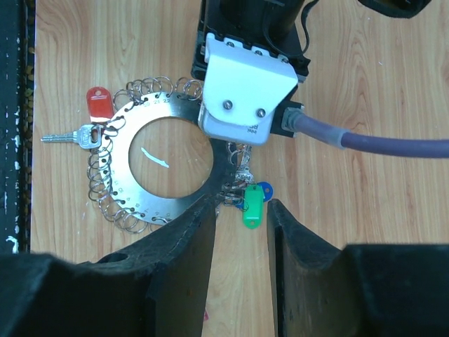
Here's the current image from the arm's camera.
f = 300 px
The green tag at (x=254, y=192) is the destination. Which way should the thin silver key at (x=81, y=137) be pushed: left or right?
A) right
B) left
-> A) right
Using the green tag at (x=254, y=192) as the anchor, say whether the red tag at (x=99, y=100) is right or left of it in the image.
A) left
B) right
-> A) left
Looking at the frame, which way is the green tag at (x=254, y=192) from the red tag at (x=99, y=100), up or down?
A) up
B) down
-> B) down
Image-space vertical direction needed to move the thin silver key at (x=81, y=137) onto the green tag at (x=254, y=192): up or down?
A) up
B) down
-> B) down
